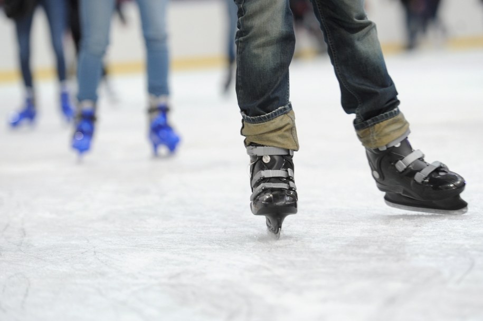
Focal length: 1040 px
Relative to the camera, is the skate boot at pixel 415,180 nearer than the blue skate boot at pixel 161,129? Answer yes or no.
Yes.
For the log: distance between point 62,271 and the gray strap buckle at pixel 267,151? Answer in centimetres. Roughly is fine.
About 55 cm.
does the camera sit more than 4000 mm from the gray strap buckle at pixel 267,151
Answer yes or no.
No.
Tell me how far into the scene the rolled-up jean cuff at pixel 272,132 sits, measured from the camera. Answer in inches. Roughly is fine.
About 94 in.
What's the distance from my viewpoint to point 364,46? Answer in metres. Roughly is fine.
About 2.48 m.
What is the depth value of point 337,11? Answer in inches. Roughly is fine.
About 97 in.
